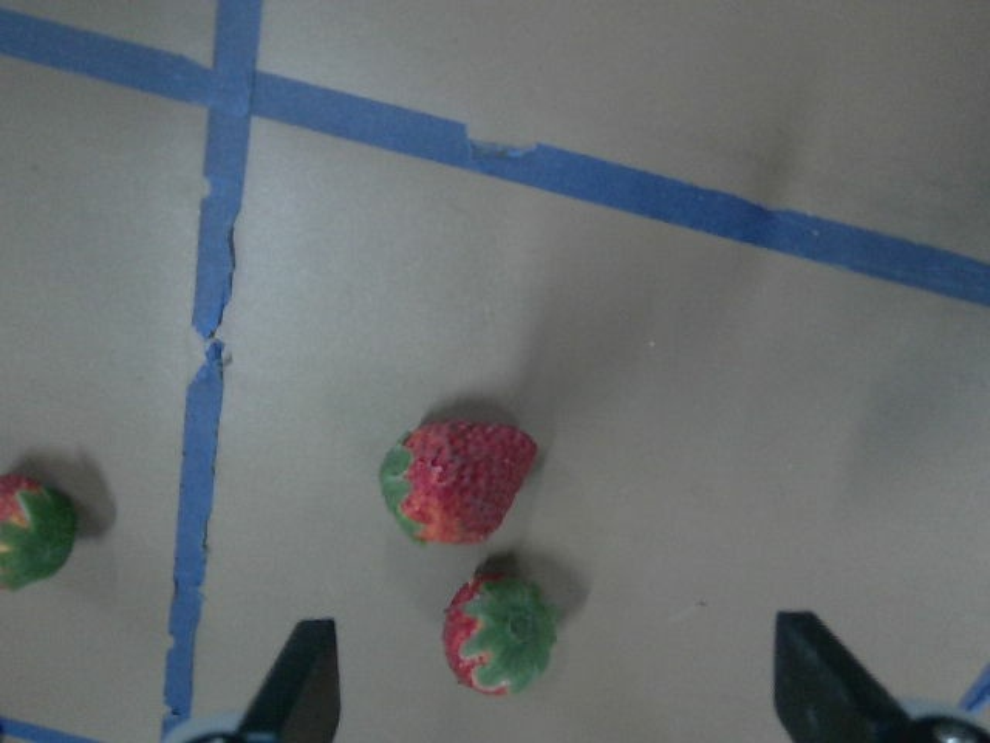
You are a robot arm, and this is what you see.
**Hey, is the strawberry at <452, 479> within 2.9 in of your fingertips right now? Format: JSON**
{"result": true}

